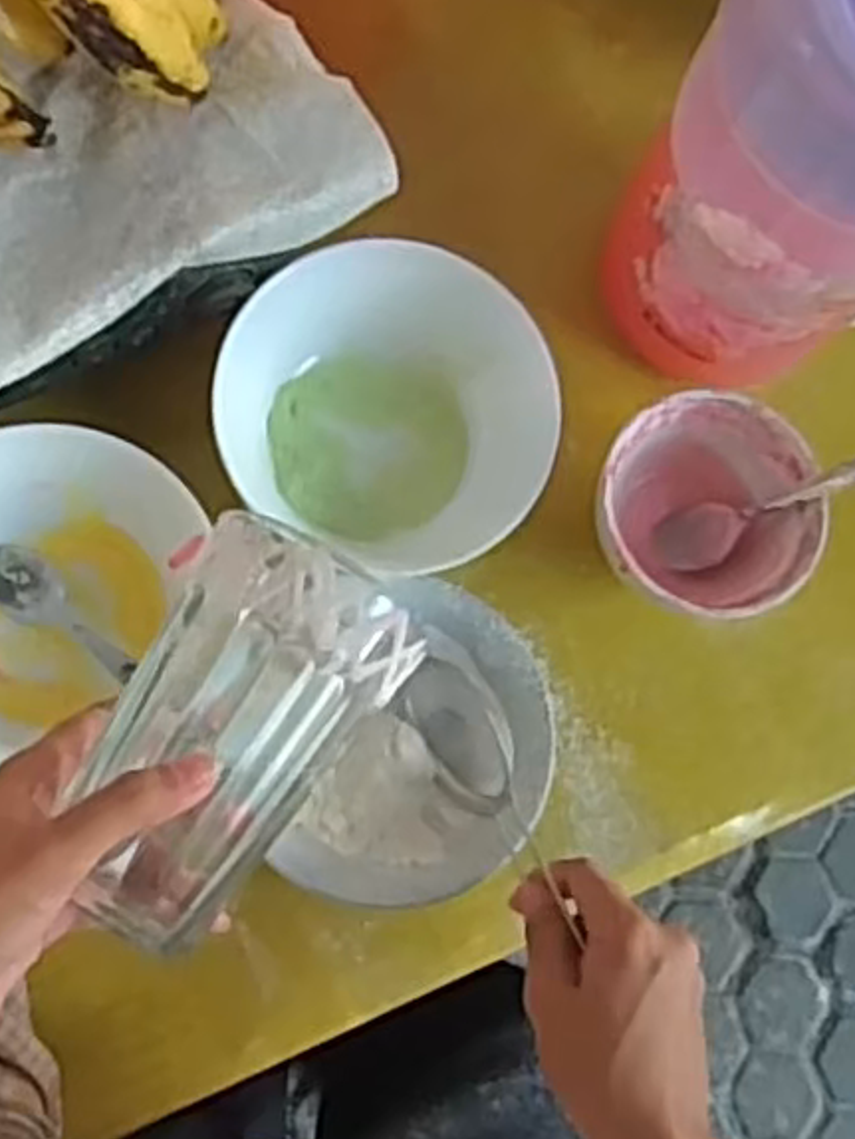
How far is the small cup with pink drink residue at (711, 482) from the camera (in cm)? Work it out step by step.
Opposite edges: (595, 506), (830, 506)
True span ≈ 10.5 cm
Span in the image = 830 - 595 = 235 px
Focal length ≈ 1320 px
Depth = focal length × true span / span in the image = 1320 × 10.5 / 235 = 59.0 cm
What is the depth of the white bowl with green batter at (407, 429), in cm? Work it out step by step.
Opposite edges: (210, 407), (561, 407)
True span ≈ 15.5 cm
Span in the image = 561 - 210 = 351 px
Depth = focal length × true span / span in the image = 1320 × 15.5 / 351 = 58.3 cm
